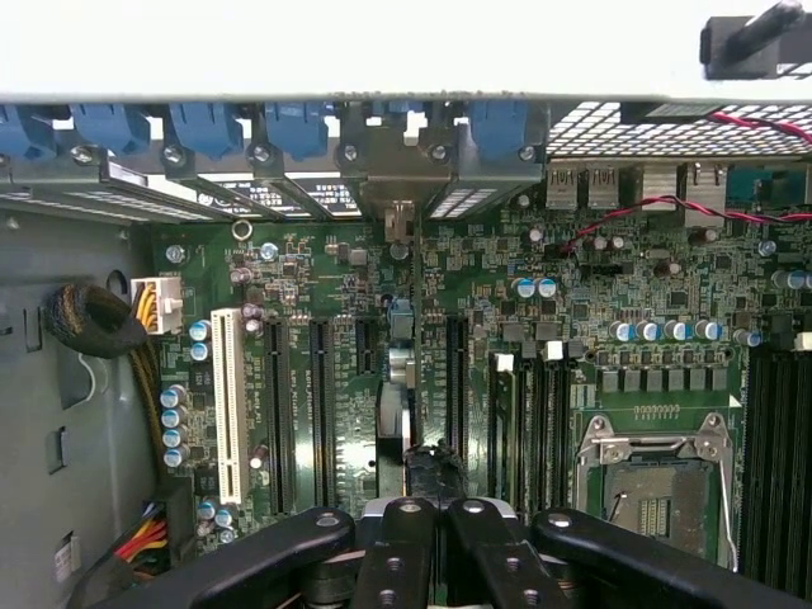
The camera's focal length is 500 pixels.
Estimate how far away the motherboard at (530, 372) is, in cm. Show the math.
True size ≈ 27.3 cm
Opposite edges: (161, 361), (747, 379)
Size in the image = sqrt((747 - 161)^2 + (379 - 361)^2) = 586 px
Depth = focal length * true size / size in the image = 500 * 27.3 / 586 = 23.3 cm
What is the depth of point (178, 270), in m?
0.222
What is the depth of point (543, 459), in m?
0.234
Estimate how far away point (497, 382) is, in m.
0.228
